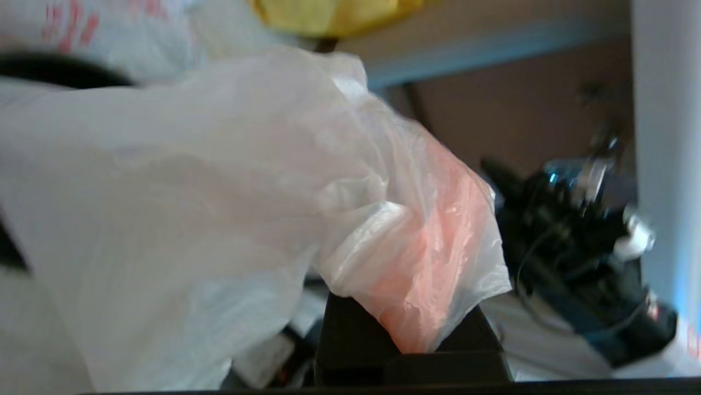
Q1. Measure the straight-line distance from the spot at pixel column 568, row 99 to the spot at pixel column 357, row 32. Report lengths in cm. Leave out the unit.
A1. 52.4

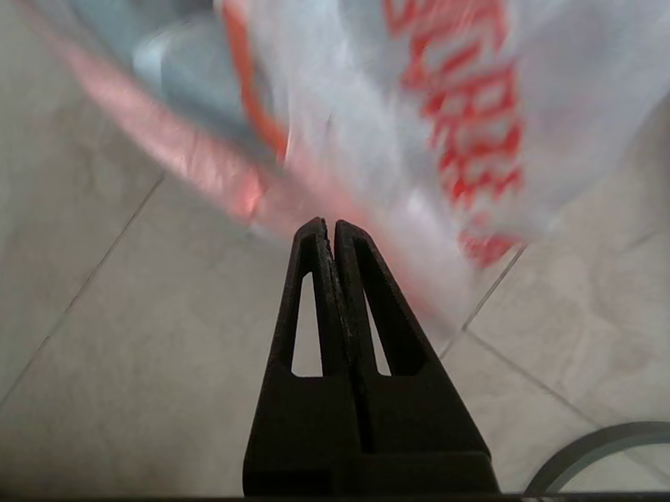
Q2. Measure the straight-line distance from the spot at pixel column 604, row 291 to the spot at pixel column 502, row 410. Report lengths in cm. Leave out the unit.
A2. 13.1

